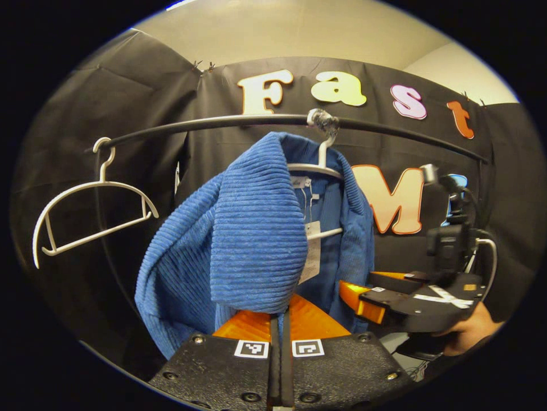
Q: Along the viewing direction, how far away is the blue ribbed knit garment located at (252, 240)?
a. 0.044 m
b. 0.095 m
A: b
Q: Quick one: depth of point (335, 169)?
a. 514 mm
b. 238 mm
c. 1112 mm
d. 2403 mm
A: b
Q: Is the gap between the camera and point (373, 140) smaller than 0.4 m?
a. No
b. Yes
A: a
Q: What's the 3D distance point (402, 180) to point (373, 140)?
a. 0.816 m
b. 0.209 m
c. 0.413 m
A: b
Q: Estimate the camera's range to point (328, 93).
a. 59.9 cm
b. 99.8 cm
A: a
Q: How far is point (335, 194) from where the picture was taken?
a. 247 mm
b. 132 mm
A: a
